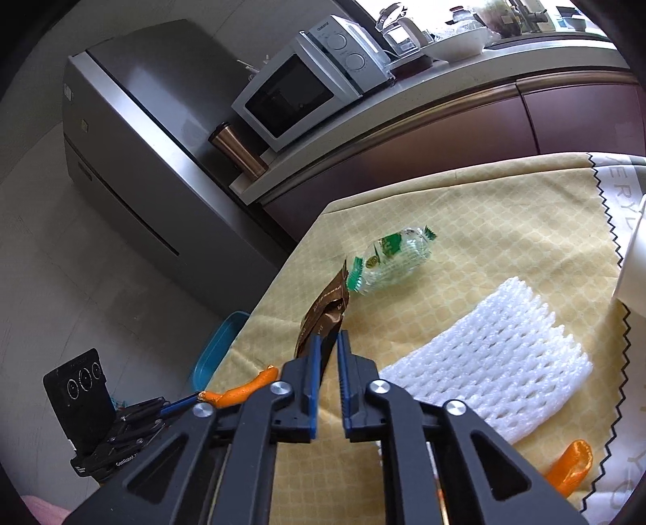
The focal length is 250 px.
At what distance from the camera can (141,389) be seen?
1067 mm

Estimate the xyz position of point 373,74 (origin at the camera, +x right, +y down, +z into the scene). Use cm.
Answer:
(12.2, -51.6, 45.7)

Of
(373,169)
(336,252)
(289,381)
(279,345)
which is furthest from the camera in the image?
(373,169)

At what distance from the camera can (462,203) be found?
197 millimetres

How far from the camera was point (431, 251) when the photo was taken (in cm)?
19.0

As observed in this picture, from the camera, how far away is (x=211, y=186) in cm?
63.6

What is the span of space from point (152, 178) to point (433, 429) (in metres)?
0.872

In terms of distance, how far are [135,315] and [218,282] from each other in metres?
0.666

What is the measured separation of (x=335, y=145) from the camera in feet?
1.521

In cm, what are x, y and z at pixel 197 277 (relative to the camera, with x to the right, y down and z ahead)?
(-62.2, -1.3, 110.0)

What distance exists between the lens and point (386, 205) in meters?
0.270

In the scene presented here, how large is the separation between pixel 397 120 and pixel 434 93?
95mm

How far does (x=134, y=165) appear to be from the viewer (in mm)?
567

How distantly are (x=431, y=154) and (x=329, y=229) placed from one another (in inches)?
10.88

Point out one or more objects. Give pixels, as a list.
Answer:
- loose peel strip [569,465]
- clear green-printed wrapper [392,259]
- white foam net [497,355]

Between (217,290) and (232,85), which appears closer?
(232,85)

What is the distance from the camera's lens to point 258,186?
63.0 cm
